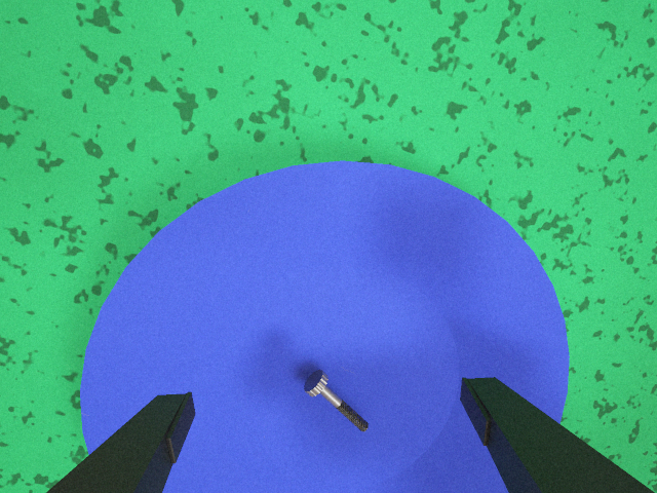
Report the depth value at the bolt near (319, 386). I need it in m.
0.199 metres.
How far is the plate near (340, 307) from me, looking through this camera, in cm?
20.6 centimetres.
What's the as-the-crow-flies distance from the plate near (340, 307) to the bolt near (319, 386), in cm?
4.3 centimetres.
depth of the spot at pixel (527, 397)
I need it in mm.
217 millimetres.
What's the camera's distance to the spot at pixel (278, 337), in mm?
205 millimetres.
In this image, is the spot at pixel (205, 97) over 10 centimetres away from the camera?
Yes.
